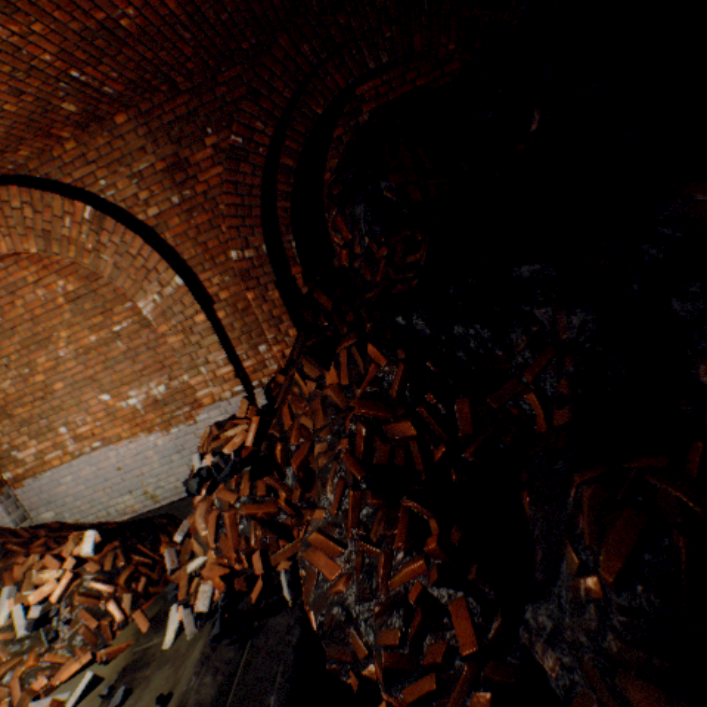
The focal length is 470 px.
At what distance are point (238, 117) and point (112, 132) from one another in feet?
4.55

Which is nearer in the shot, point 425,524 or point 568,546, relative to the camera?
point 568,546

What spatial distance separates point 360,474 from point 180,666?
2.11m

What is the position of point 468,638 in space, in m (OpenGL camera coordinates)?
(0.60, -1.49, -2.35)

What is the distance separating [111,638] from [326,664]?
3316 millimetres

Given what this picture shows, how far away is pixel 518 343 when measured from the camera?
326 centimetres

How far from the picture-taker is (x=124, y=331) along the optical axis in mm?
6041

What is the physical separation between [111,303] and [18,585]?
350 centimetres

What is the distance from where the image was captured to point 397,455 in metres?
3.42

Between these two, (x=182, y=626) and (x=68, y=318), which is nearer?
(x=182, y=626)

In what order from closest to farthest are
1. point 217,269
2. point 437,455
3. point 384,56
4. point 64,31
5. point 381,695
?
point 381,695, point 437,455, point 64,31, point 384,56, point 217,269

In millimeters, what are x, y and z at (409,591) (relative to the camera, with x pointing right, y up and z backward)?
(329, -1389, -2655)

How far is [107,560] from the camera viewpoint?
549 centimetres

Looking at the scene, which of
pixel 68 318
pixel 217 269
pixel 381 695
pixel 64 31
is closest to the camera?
pixel 381 695

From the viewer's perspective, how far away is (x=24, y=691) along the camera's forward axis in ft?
14.4

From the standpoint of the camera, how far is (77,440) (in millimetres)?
6416

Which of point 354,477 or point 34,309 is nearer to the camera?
point 354,477

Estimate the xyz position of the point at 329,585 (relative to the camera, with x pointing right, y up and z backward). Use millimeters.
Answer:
(-161, -1620, -3200)

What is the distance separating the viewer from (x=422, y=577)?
8.68 feet

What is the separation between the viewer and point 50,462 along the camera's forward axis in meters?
6.52

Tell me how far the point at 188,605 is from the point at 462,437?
300 cm

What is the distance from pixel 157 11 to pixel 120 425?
463 cm

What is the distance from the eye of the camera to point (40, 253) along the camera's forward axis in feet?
18.3
